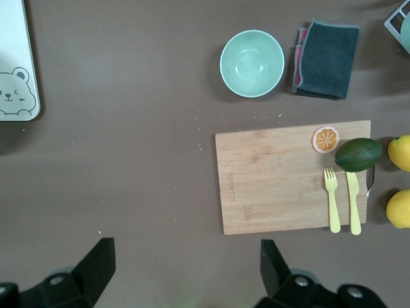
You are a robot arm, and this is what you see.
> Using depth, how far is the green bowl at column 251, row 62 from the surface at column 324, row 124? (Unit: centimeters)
19.9
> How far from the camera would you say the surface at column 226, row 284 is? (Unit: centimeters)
62.3
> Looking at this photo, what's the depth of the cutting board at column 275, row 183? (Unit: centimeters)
54.8
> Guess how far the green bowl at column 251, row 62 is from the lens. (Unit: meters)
0.495
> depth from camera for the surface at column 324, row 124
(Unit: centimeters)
52.1
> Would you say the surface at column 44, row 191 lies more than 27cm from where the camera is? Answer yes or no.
yes
